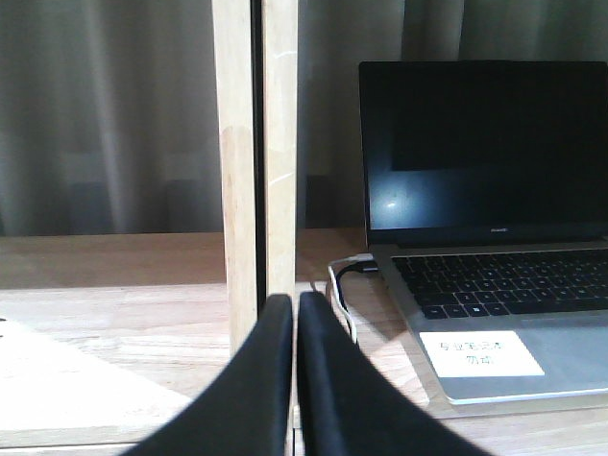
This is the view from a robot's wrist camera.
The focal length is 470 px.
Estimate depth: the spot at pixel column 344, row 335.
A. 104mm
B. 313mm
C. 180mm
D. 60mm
A
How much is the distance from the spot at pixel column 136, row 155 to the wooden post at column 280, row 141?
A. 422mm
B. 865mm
A
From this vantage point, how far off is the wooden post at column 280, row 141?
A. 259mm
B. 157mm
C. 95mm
A
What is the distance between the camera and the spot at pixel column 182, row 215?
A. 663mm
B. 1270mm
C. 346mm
A
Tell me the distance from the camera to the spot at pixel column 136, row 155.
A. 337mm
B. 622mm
B
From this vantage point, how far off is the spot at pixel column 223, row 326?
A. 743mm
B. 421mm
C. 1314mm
B
